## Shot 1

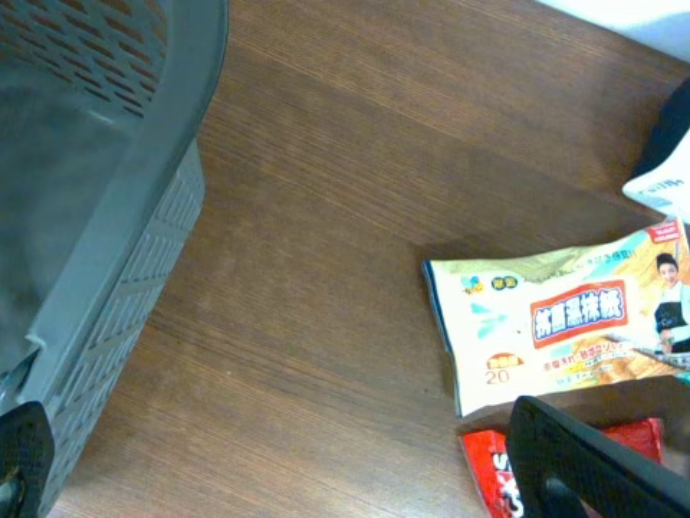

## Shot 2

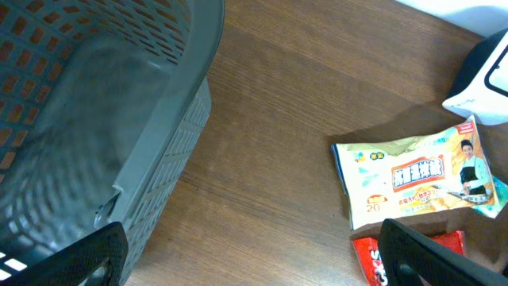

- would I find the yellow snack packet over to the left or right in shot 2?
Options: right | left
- right
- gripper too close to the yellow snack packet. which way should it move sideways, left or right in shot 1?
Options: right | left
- left
